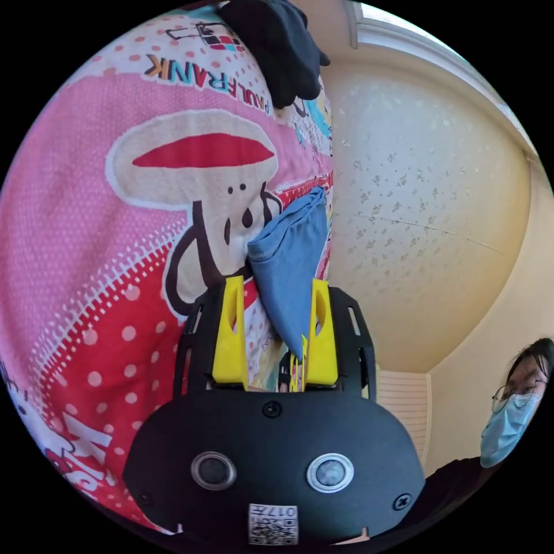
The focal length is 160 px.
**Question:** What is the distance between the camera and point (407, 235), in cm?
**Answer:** 105.0cm

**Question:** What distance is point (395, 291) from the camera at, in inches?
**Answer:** 54.9in

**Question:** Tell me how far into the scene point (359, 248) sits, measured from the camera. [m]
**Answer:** 1.289m

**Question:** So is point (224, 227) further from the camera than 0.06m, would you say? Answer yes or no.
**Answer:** Yes

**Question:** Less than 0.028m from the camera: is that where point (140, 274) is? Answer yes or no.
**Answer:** No

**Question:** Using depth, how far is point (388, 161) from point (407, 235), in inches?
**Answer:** 23.5in

